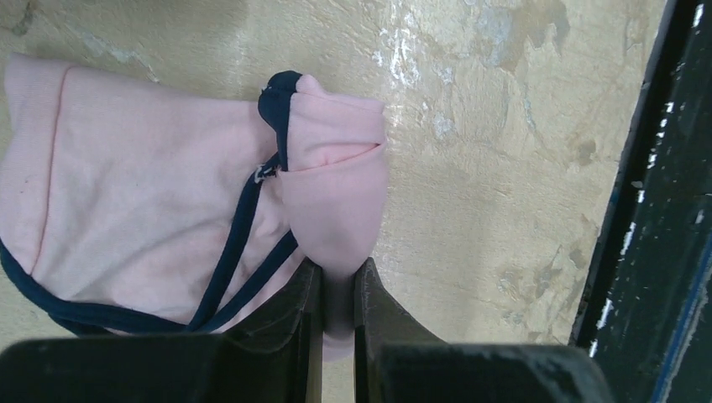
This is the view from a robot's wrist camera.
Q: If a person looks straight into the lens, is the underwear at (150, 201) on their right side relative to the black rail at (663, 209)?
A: yes
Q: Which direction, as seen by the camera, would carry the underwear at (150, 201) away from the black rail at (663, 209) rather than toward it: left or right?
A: left
